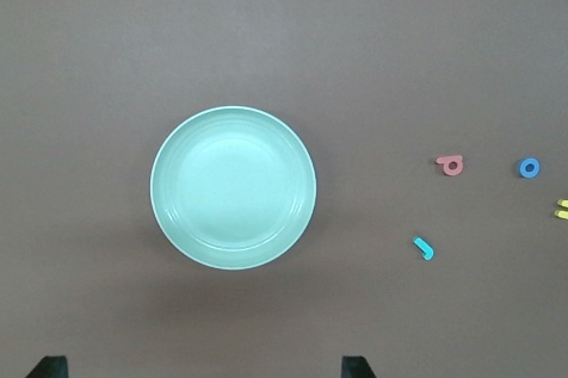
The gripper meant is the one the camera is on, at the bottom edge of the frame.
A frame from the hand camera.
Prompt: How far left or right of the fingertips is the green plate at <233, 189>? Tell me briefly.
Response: Best guess: 7 millimeters to the right.

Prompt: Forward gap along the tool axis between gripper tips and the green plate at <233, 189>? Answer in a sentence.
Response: It's 413 millimeters.

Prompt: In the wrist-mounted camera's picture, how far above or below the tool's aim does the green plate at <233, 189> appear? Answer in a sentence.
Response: Go 29 millimeters up.

